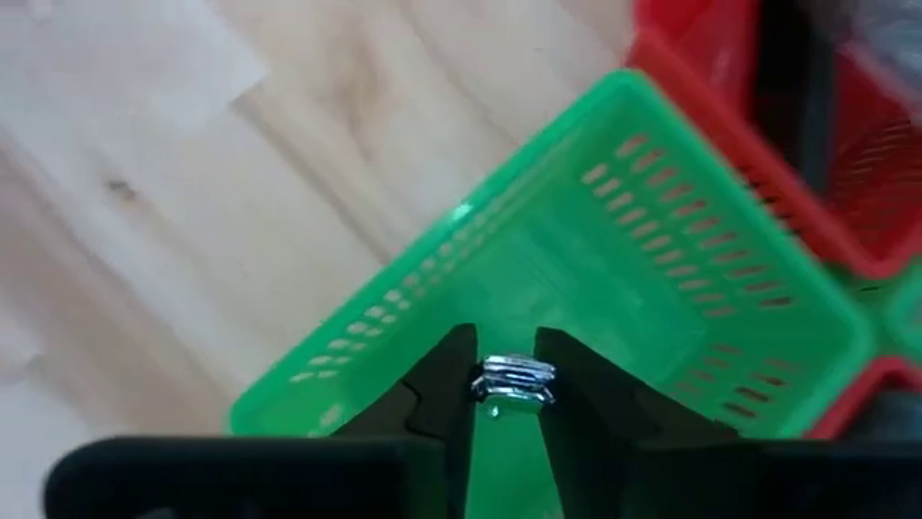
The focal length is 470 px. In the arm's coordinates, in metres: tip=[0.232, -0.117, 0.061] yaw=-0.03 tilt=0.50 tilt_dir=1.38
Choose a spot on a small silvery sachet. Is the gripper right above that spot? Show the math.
Small silvery sachet: at (513, 378)
Going straight down, the gripper lands at: (506, 340)
Gap right in the picture ≈ -0.003 m
Gap up in the picture ≈ -0.006 m
Picture right, in the arm's axes = (cos(yaw), sin(yaw)) = (cos(-0.03), sin(-0.03)) = (1.000, -0.030)
Picture up, in the arm's axes = (-sin(yaw), cos(yaw)) = (0.030, 1.000)
Move = gap right × picture right + gap up × picture up = -0.003 × (1.000, -0.030) + (-0.006) × (0.030, 1.000) = (-0.003, -0.006) m
Goal = tip + move = (0.232, -0.117) + (-0.003, -0.006) = (0.229, -0.123) m
Length of the move = √((-0.003)² + (-0.006)²) = 0.007 m
Lined up (within 0.02 m)? 0.007 < 0.02, so yes
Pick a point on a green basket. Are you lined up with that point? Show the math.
Green basket: at (620, 274)
Going straight down, the gripper lands at: (506, 340)
Gap right in the picture ≈ 0.060 m
Gap up in the picture ≈ 0.023 m
Picture right, in the arm's axes = (cos(yaw), sin(yaw)) = (cos(-0.03), sin(-0.03)) = (1.000, -0.030)
Picture up, in the arm's axes = (-sin(yaw), cos(yaw)) = (0.030, 1.000)
Move = gap right × picture right + gap up × picture up = 0.060 × (1.000, -0.030) + 0.023 × (0.030, 1.000) = (0.061, 0.021) m
Goal = tip + move = (0.232, -0.117) + (0.061, 0.021) = (0.293, -0.096) m
Length of the move = √(0.061² + 0.021²) = 0.065 m
Lined up (within 0.02 m)? 0.065 ≥ 0.02, so no
